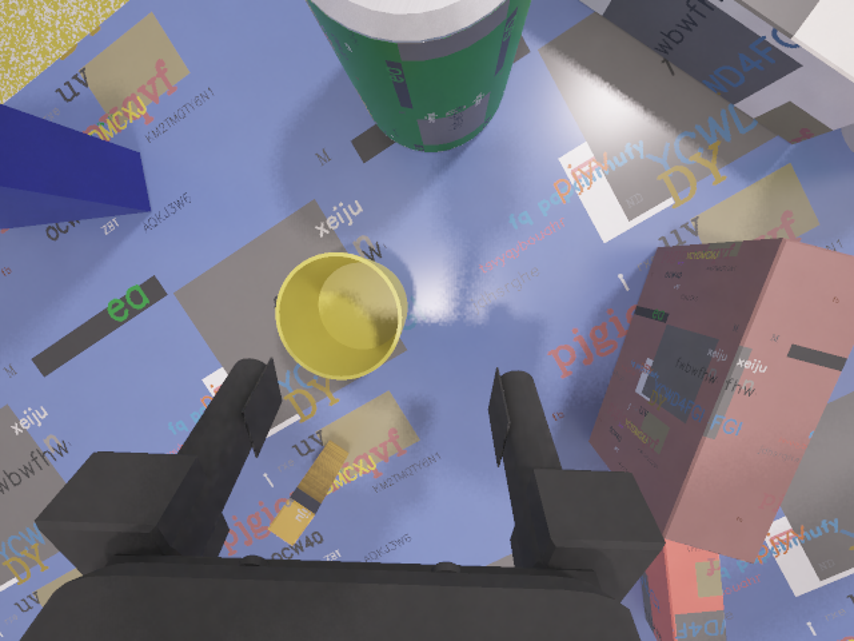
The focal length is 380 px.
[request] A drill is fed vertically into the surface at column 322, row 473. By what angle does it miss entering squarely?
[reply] About 90 degrees.
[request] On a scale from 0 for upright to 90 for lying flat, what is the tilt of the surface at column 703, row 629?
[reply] About 90 degrees.
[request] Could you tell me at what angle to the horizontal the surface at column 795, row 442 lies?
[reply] About 0 degrees.
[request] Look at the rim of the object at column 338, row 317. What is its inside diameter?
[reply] About 2.2in.
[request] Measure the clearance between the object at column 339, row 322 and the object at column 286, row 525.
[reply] About 2.2in.
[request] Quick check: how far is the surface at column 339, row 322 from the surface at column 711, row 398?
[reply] About 6.8in.
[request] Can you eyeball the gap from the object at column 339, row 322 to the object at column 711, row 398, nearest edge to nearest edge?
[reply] About 4.6in.
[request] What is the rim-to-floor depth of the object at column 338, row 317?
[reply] About 1.7in.
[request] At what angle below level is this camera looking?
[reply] About 81 degrees.
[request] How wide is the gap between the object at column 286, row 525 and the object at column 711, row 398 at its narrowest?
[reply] About 5.5in.
